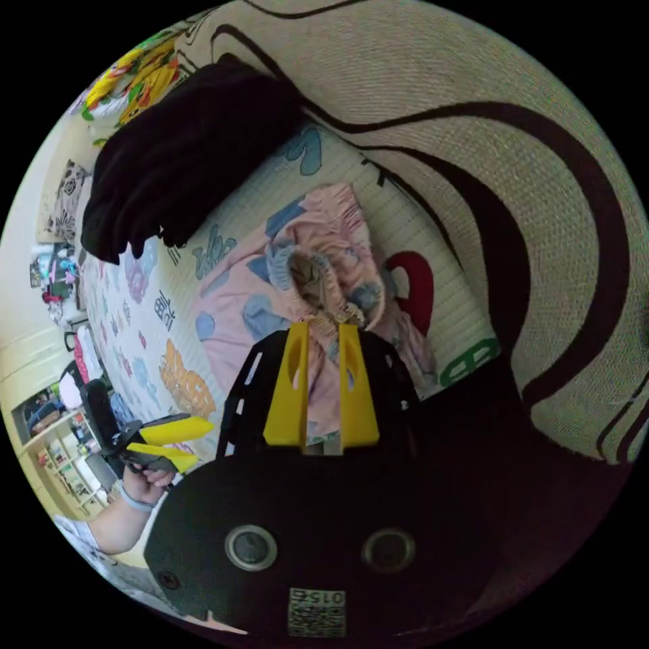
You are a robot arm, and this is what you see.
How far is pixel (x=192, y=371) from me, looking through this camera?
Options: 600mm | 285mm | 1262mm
285mm
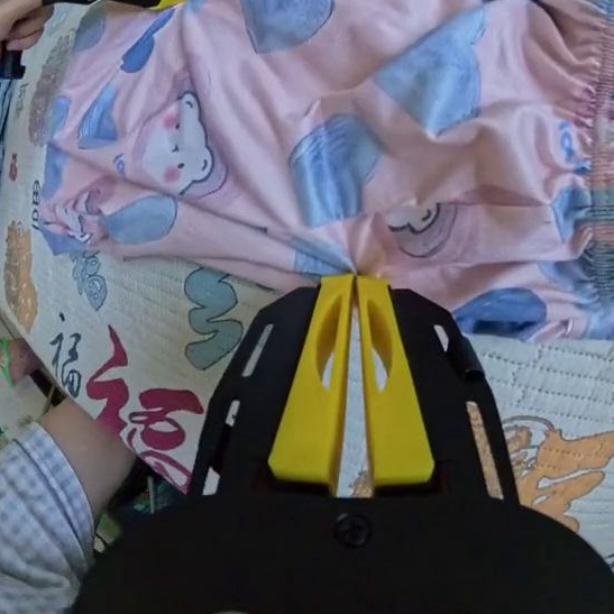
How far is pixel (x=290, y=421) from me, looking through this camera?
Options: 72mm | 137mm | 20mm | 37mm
72mm
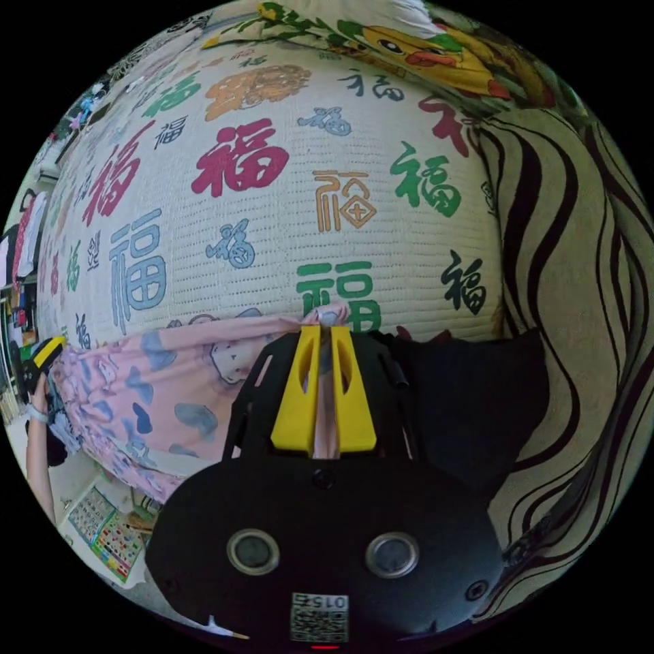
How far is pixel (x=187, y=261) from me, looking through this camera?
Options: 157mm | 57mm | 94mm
157mm
